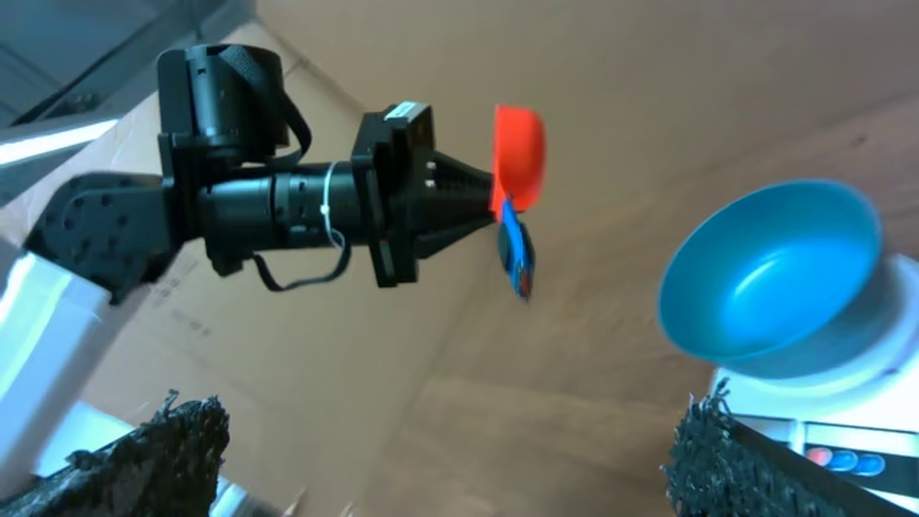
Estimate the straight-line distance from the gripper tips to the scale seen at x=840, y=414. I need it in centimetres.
about 35.4 cm
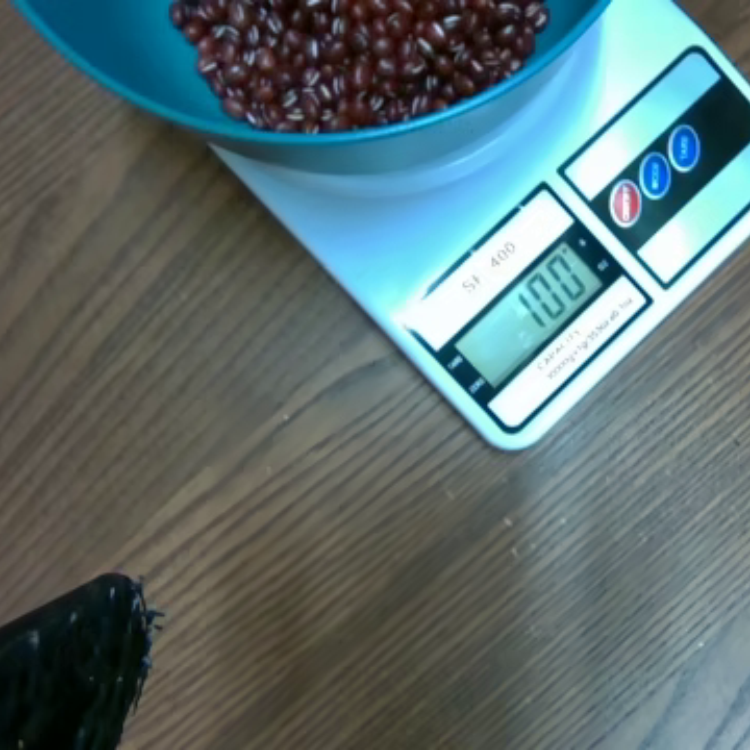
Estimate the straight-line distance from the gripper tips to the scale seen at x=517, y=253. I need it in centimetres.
about 15.2 cm
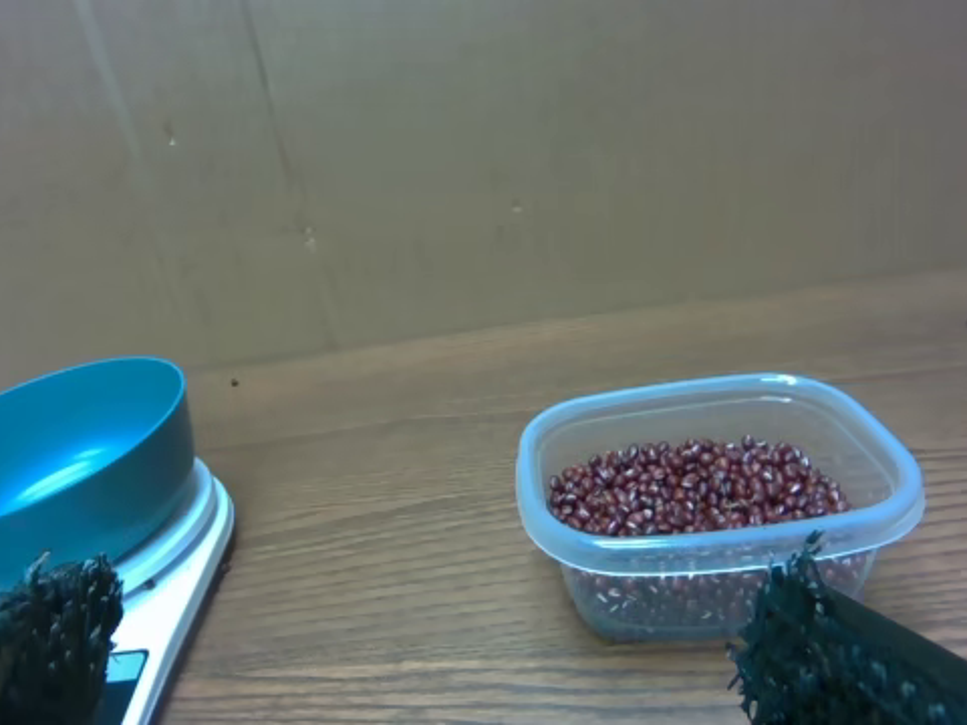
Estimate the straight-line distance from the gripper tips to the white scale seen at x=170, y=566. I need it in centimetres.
about 30.8 cm
